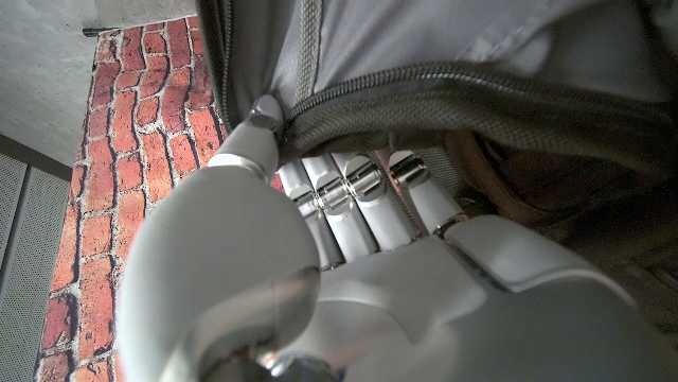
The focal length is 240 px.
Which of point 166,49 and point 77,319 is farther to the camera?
point 166,49

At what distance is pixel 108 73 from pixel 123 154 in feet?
0.90

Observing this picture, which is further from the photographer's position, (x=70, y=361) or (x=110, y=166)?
(x=110, y=166)

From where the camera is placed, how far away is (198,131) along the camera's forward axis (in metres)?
0.60

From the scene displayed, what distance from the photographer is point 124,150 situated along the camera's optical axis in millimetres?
599

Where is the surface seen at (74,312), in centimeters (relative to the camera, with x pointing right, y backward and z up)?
(-52.0, -47.4, -21.3)

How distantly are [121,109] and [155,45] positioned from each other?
0.841 feet

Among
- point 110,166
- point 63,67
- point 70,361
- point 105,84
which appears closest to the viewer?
point 70,361

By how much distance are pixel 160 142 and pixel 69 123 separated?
2.789ft

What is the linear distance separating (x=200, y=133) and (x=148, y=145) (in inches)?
5.28

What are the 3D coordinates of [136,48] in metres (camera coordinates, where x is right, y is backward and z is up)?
(-0.615, -0.733, 0.425)

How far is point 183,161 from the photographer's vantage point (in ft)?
1.94

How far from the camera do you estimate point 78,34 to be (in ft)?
2.51

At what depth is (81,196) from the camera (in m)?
0.56

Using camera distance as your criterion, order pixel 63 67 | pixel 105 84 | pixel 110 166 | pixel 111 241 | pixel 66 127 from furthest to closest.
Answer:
1. pixel 66 127
2. pixel 63 67
3. pixel 105 84
4. pixel 110 166
5. pixel 111 241

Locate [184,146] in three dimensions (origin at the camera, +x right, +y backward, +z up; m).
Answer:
(-0.376, -0.597, 0.116)

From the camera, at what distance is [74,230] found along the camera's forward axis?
528 millimetres

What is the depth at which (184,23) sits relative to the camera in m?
0.79

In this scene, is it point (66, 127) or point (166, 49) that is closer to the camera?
point (166, 49)

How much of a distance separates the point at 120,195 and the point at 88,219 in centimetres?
7.4

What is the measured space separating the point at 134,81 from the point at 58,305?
541mm

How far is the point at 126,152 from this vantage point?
23.52 inches

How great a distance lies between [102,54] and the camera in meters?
0.71
